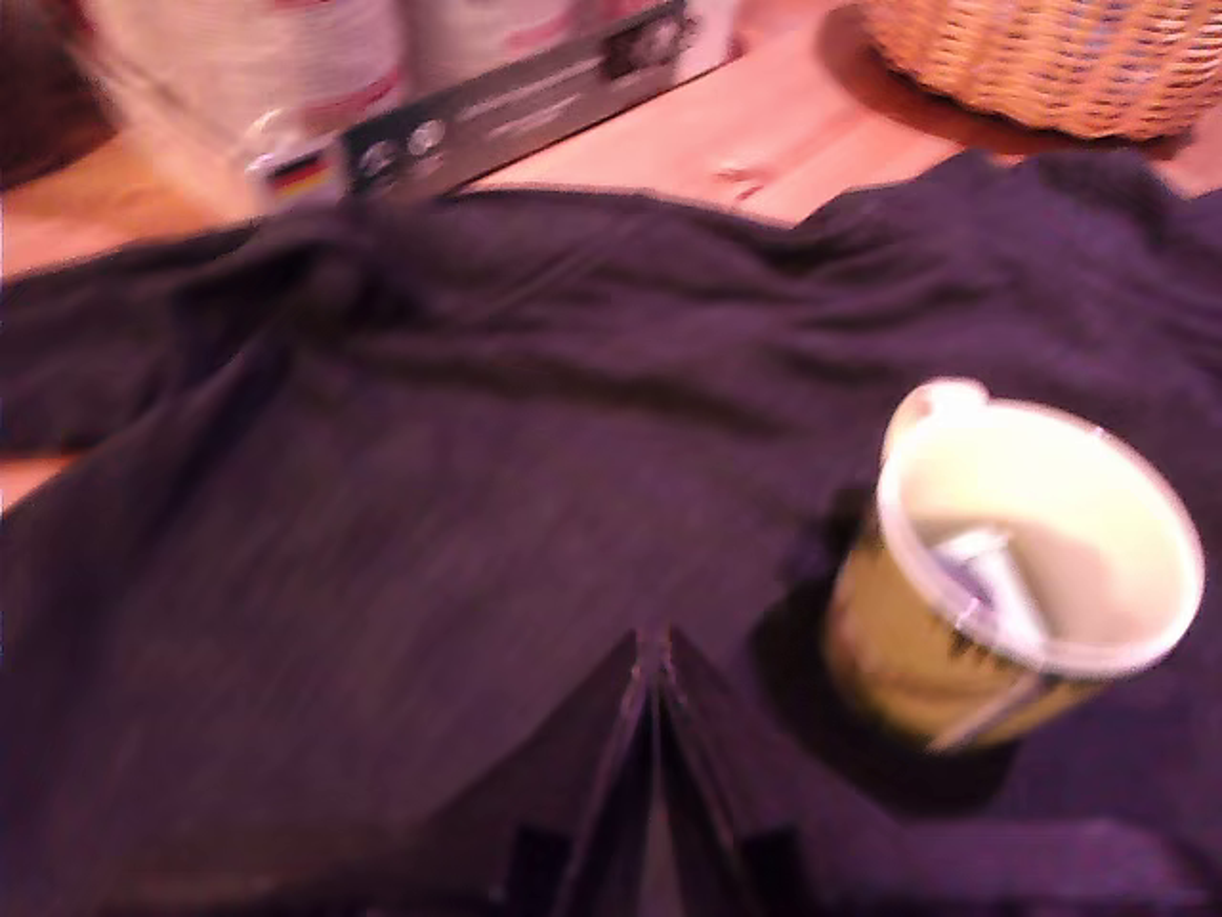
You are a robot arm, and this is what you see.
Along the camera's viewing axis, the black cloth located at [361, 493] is 309 mm out.
